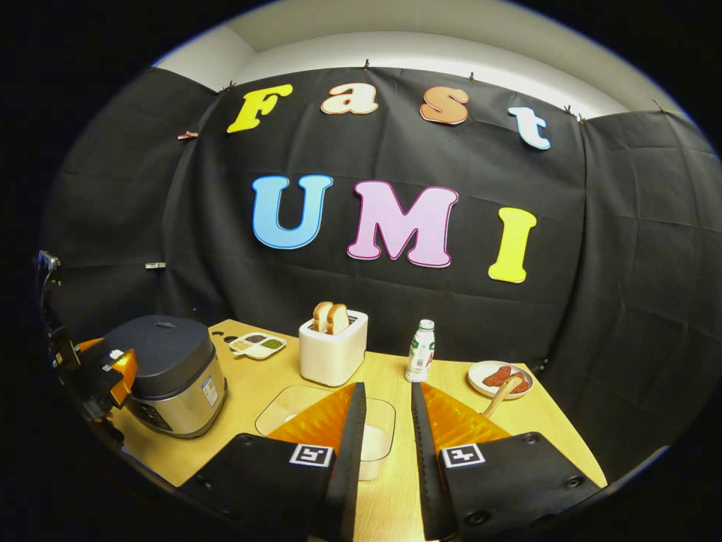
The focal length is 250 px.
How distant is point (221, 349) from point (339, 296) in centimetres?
45.7

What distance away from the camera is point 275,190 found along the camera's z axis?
81.4 centimetres

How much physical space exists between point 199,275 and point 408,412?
892 mm

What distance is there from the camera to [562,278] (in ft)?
2.319

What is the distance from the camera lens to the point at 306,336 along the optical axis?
0.527 metres

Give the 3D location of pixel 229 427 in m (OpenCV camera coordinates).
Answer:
(-0.264, 0.329, 0.307)

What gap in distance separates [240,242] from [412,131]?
31.82 inches

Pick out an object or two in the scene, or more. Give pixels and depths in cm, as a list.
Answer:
- small divided dish [256, 342]: 69.0 cm

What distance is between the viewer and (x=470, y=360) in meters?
0.781

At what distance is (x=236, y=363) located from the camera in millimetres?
564

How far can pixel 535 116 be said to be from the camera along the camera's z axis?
0.670 m

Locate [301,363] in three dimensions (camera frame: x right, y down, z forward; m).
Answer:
(-0.153, 0.258, 0.546)

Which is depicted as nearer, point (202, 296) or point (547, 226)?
point (547, 226)

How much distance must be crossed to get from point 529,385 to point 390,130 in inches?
41.80

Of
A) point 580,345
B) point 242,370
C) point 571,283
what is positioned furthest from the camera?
point 571,283

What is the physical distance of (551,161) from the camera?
0.681 m

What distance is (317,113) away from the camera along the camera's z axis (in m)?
0.779

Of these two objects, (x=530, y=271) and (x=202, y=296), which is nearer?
(x=530, y=271)
